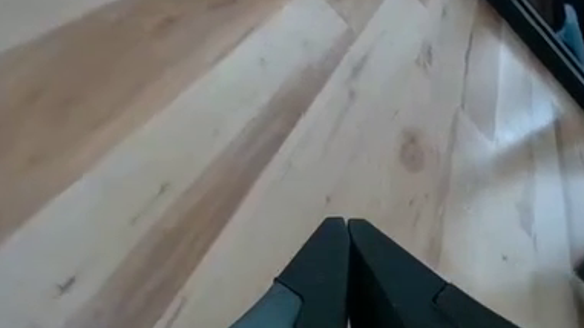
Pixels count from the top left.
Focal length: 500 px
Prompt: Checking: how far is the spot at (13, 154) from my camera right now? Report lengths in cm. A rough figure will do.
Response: 14 cm

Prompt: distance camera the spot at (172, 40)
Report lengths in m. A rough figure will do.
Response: 0.20 m

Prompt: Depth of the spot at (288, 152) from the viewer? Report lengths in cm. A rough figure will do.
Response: 22 cm

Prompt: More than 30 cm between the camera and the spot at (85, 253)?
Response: No

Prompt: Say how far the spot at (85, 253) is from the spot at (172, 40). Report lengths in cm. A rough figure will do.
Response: 10 cm

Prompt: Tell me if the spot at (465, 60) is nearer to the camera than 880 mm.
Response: Yes

